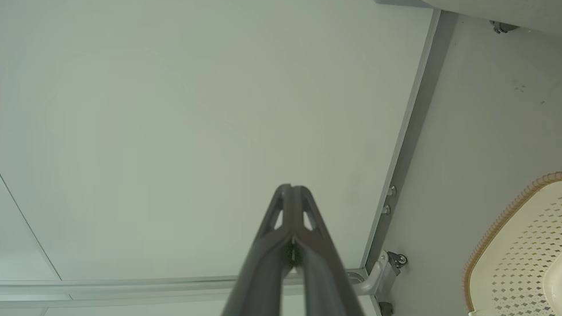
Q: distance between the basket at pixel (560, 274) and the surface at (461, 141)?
About 340 mm

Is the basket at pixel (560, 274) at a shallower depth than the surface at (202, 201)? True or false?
True

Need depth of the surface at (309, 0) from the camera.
About 648 mm

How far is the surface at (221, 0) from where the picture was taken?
About 636 mm

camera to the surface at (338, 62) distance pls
About 718 mm

